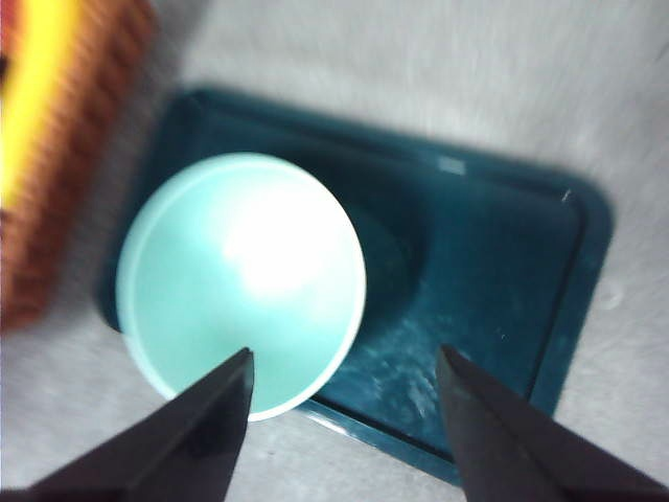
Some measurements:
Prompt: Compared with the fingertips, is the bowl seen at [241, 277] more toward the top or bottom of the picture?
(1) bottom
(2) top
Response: (2)

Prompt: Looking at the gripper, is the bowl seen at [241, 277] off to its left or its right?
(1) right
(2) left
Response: (2)

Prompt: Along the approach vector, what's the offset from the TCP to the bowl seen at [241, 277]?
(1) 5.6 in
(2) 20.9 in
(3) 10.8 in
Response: (1)

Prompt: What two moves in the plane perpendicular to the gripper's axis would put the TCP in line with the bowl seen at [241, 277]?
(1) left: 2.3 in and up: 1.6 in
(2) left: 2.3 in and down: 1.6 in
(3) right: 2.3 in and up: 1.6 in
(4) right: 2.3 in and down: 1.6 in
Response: (2)

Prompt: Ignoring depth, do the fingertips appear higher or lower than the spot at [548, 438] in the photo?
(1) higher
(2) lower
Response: (1)

